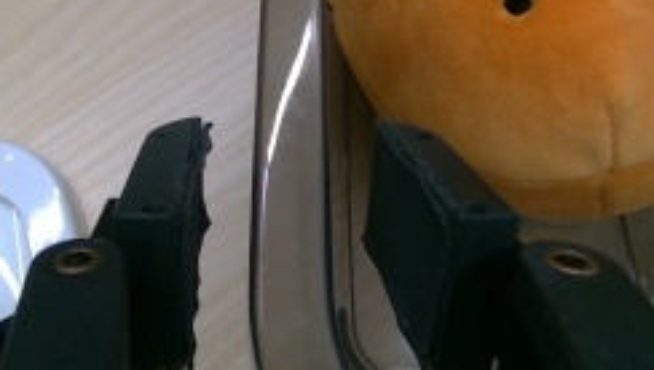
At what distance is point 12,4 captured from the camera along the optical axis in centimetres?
23.8

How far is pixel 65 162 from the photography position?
0.701 feet

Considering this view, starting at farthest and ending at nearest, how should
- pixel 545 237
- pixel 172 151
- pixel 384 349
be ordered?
pixel 545 237 > pixel 384 349 > pixel 172 151

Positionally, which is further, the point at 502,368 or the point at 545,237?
the point at 545,237

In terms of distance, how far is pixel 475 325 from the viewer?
85 mm

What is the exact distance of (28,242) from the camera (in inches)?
7.54

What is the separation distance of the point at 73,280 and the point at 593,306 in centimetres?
5.9

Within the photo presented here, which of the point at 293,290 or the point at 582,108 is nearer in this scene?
the point at 293,290

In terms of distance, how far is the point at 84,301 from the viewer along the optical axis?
62mm

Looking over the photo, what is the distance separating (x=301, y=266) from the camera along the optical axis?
3.08 inches

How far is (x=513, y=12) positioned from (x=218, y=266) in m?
0.125

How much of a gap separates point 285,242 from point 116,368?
0.100ft

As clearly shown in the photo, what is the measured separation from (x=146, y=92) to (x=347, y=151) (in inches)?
3.34

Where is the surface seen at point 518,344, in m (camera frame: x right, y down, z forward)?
(0.023, 0.020, 0.079)

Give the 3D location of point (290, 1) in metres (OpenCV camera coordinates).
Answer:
(-0.006, -0.028, 0.087)

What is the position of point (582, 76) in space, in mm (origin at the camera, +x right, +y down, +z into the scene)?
(57, -25, 141)

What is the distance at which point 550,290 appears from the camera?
0.237ft

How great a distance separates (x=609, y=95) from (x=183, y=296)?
10.9 cm

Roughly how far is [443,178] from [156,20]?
0.633ft

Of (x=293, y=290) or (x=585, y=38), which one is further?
(x=585, y=38)

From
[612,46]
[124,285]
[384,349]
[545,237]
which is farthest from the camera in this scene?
[545,237]

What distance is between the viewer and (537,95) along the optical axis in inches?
5.73

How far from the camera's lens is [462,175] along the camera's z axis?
0.090 meters
